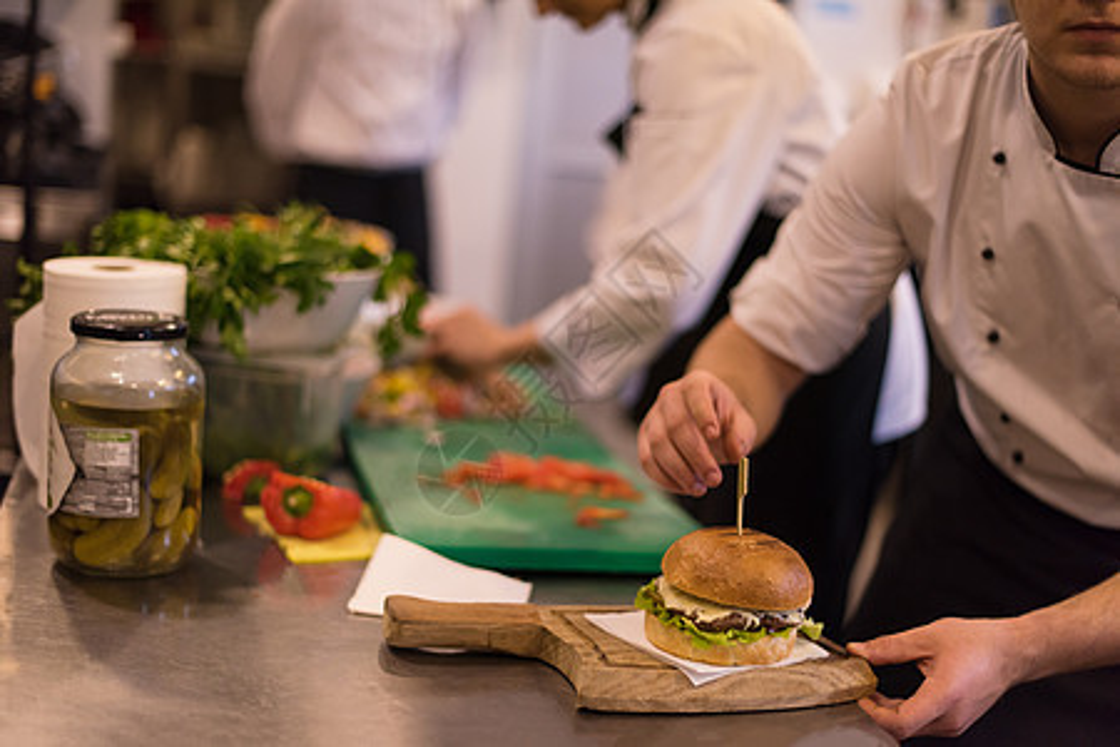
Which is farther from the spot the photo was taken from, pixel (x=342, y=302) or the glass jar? pixel (x=342, y=302)
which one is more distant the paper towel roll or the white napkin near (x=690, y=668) the paper towel roll
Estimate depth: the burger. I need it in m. 1.43 m
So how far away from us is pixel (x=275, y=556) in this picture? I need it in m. 1.65 m
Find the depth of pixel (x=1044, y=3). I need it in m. 1.54 m
